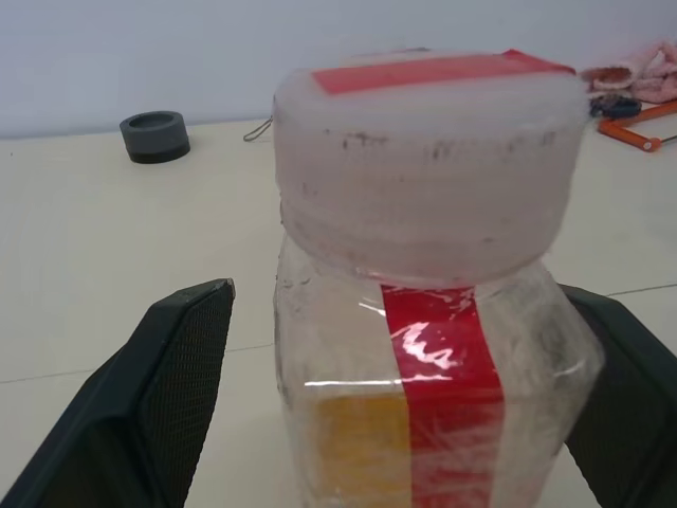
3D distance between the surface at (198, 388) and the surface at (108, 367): 0.018 metres.
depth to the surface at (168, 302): 0.078 metres.
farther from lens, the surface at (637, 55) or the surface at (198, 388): The surface at (637, 55).
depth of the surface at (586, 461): 0.073 metres.
